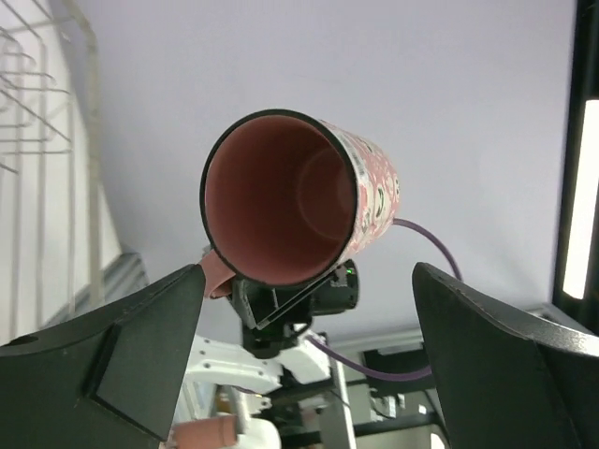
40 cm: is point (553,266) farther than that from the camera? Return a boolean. True
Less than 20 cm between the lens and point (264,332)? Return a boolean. False
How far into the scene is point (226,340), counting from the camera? 86.5 cm
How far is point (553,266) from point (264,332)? 77.9 cm
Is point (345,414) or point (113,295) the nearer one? Point (113,295)
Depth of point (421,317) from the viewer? 13.6 cm
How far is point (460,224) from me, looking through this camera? 80.3 cm
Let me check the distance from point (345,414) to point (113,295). 65.3 cm
